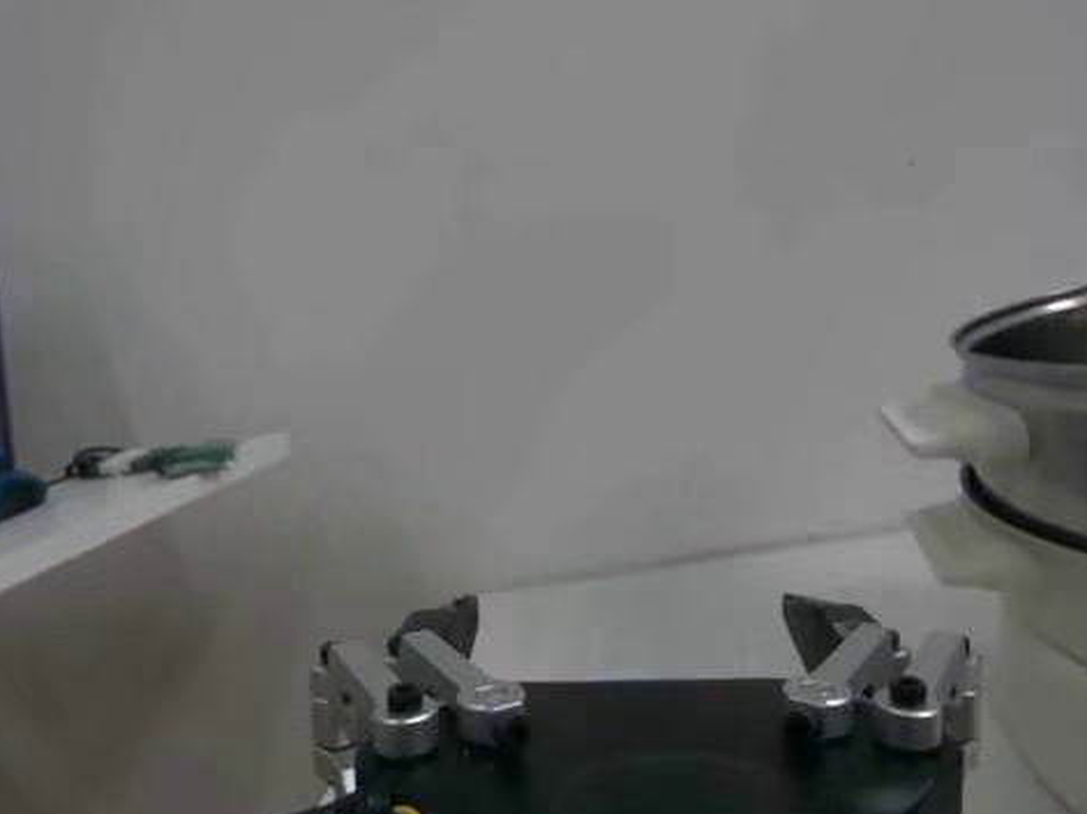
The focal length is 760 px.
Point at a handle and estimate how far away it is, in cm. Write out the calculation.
Location: (951, 425)
Opposite edges: (887, 423), (1023, 423)
Apparent size = 1023 - 887 = 136 px
Actual size ≈ 5.8 cm
Depth = focal length · actual size / apparent size = 760 · 5.8 / 136 = 32.4 cm
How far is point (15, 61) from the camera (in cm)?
71.7
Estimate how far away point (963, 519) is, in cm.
36.1
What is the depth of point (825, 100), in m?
0.64
